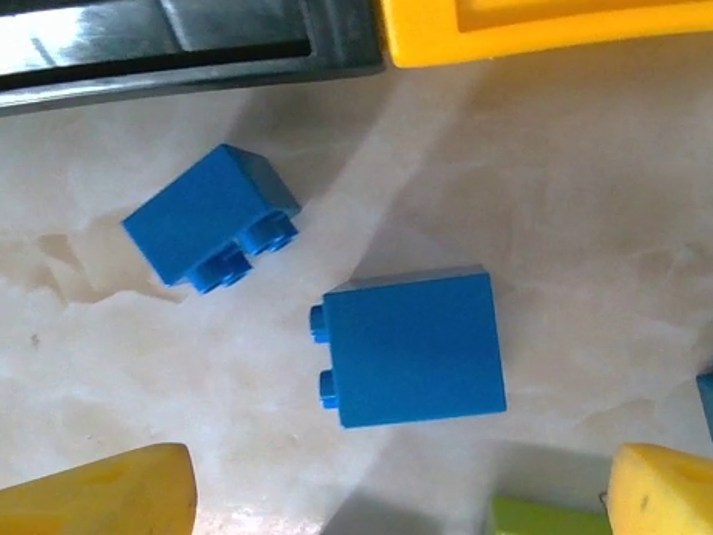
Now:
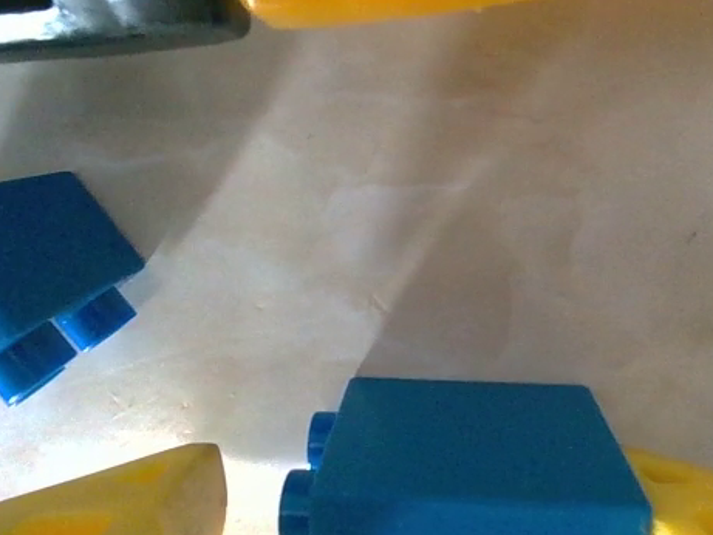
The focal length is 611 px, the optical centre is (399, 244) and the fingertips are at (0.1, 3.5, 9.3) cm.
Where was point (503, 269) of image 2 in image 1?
[507, 209]
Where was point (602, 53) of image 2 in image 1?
[558, 89]
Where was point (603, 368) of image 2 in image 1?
[567, 267]
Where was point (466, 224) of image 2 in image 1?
[484, 183]
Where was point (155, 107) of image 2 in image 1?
[314, 119]
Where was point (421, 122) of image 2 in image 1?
[460, 127]
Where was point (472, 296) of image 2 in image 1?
[489, 224]
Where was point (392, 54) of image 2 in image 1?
[445, 91]
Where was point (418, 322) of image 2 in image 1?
[458, 241]
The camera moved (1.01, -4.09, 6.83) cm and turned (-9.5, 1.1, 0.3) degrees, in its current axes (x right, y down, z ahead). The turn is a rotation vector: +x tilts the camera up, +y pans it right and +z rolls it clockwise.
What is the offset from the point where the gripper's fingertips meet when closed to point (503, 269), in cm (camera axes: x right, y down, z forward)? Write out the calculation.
Match in image 1: (507, 209)
Lens distortion: small
Without the rotation = (507, 209) rotated by (9.5, -1.1, -0.3) degrees = (497, 105)
Shift in y = 105 − 269 = -164 px
Pixels from centre = 105 − 244 = -139 px
Depth = (focal length × move down − pixels from centre × move ahead) ÷ shift = (611 × (-4.09) − (-139) × 6.83) ÷ (-164) = (-2498.99 − (-949.37)) ÷ (-164) = -1549.62 ÷ (-164) = 9.4 cm
Right of the camera = (x − centre x) × depth ÷ focal length = (503 − 399) × 9.4 ÷ 611 = 1.6 cm
Down from the camera = (y − centre y) × depth ÷ focal length = (269 − 244) × 9.4 ÷ 611 = 0.4 cm
From the fingertips = (right, down, depth) − fingertips = (1.6, 0.4, 9.4) − (0.1, 3.5, 9.3) = (1.5, -3.1, 0.1) cm
Would closing now pinch that exact spot? no
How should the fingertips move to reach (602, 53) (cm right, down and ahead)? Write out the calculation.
Match in image 1: (558, 89)
Lens distortion: small
Without the rotation = (558, 89) rotated by (9.5, -1.1, -0.3) degrees = (553, -24)
Shift in y = -24 − 53 = -77 px
Pixels from centre = -24 − 244 = -268 px
Depth = (focal length × move down − pixels from centre × move ahead) ÷ shift = (611 × (-4.09) − (-268) × 6.83) ÷ (-77) = (-2498.99 − (-1830.44)) ÷ (-77) = -668.55 ÷ (-77) = 8.7 cm
Right of the camera = (x − centre x) × depth ÷ focal length = (602 − 399) × 8.7 ÷ 611 = 2.9 cm
Down from the camera = (y − centre y) × depth ÷ focal length = (53 − 244) × 8.7 ÷ 611 = -2.7 cm
From the fingertips = (right, down, depth) − fingertips = (2.9, -2.7, 8.7) − (0.1, 3.5, 9.3) = (2.8, -6.2, -0.6) cm
Would closing now pinch that exact spot? no
